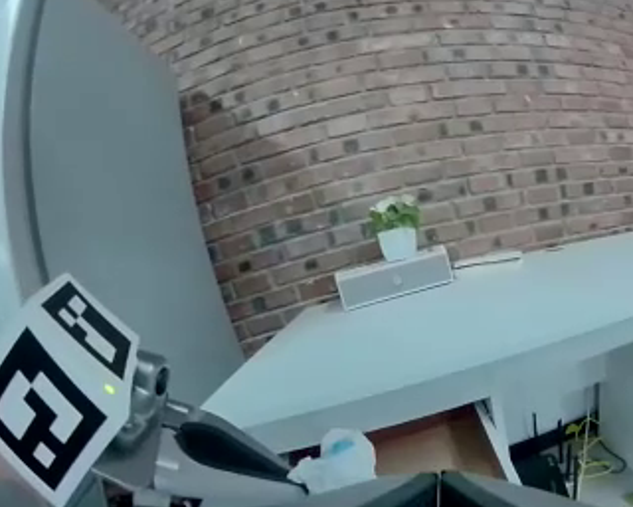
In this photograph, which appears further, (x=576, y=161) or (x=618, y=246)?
(x=576, y=161)

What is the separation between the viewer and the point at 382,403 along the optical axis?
248 millimetres

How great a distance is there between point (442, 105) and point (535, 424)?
1.043 metres

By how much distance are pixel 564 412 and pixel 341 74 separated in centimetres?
126.1

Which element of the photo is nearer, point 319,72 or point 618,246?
point 618,246

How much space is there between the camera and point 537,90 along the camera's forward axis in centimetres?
73.0

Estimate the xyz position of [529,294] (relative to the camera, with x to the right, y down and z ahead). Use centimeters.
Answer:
(30.3, 4.8, 35.6)

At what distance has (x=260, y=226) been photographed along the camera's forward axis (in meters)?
0.889

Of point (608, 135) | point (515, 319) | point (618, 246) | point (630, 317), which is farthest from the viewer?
point (608, 135)

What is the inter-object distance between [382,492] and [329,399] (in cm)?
20.3

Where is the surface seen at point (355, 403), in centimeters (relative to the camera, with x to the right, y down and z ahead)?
(2.8, 13.5, 25.2)

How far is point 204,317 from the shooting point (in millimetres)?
723

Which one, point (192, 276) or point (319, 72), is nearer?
point (192, 276)

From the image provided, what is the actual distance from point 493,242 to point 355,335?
57.7cm

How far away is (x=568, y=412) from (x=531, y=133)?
0.930 m

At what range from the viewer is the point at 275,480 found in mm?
161

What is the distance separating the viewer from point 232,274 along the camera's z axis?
907 millimetres

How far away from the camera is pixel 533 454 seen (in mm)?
654

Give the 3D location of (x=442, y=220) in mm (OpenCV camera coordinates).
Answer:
(339, -103, 794)

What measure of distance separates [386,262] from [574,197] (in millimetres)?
663

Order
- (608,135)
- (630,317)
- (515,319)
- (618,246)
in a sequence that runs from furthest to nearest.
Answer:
(608,135)
(618,246)
(515,319)
(630,317)

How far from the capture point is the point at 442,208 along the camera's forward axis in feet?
2.603

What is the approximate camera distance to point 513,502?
52 millimetres
